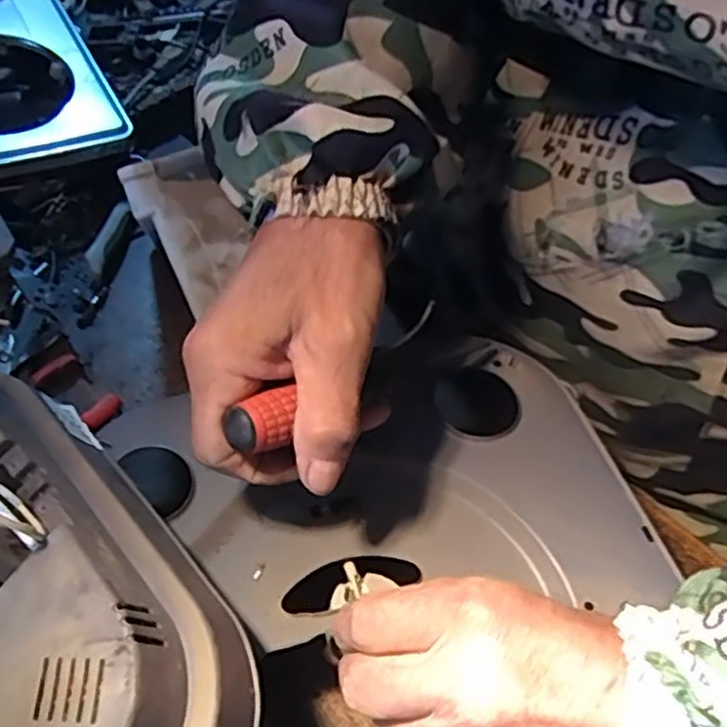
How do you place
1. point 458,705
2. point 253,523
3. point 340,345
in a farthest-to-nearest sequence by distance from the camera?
1. point 253,523
2. point 340,345
3. point 458,705

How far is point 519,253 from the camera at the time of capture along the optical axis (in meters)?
0.421

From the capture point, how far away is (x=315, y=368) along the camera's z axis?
0.274 meters

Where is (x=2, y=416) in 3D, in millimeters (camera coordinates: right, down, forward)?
(-163, 24, 302)

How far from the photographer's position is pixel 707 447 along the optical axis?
440 millimetres

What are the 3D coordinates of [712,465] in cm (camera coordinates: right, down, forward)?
(19.1, 6.1, 45.2)

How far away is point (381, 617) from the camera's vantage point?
26.5 cm

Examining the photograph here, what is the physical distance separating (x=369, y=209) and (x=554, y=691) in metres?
0.181

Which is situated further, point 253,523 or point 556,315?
point 556,315

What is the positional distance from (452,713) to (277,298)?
157 millimetres

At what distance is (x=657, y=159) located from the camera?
1.184ft

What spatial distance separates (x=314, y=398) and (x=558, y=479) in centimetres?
15.1

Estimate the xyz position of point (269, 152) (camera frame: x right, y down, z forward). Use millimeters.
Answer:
(-39, -81, 288)

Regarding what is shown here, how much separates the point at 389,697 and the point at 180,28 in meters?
0.661

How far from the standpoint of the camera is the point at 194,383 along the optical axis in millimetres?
277

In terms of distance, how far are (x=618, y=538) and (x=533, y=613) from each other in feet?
0.374

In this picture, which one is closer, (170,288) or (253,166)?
(253,166)

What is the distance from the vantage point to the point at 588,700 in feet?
0.796

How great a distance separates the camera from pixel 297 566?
0.331 metres

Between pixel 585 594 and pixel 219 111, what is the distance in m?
0.257

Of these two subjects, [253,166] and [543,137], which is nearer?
[253,166]

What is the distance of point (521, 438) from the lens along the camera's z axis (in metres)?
0.376

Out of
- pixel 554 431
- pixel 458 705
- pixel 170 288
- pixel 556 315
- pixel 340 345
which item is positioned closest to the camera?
pixel 458 705
